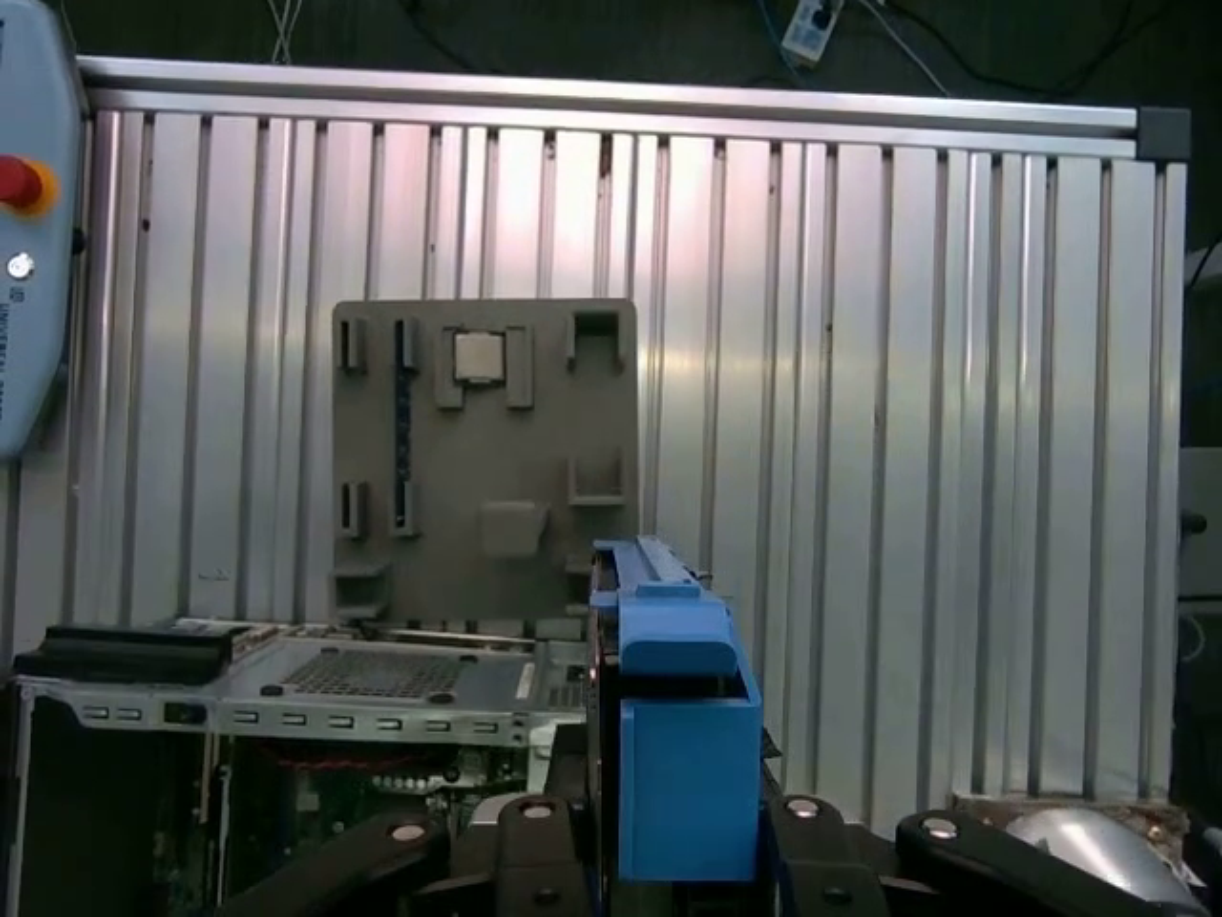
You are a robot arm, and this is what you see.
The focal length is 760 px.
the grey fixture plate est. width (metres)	0.209
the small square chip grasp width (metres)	0.032
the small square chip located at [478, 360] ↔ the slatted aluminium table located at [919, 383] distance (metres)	0.308
